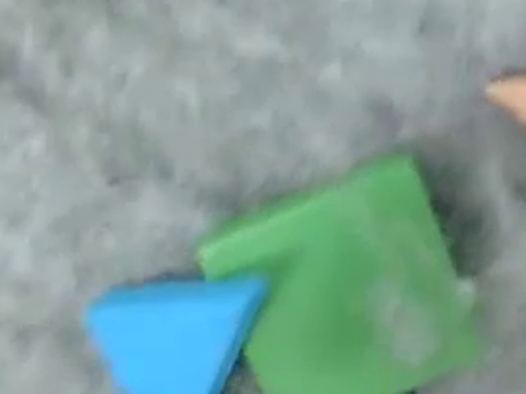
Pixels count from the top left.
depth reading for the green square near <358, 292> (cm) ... 13.8
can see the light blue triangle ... Yes.
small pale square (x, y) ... No small pale square visible.
